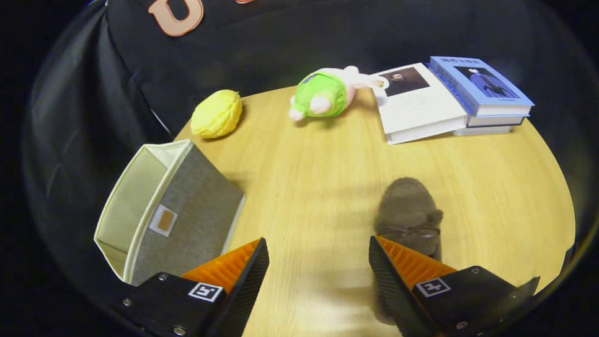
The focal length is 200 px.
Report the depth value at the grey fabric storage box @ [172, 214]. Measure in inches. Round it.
Depth: 9 in.
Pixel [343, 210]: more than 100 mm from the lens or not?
yes
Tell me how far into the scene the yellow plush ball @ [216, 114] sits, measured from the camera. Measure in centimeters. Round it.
Roughly 50 cm from the viewpoint.
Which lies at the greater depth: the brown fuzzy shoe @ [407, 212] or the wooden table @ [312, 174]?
That's the wooden table.
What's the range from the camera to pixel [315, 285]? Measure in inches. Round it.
The camera is 10 in from pixel [315, 285].
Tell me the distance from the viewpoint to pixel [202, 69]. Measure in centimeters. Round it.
70 cm.
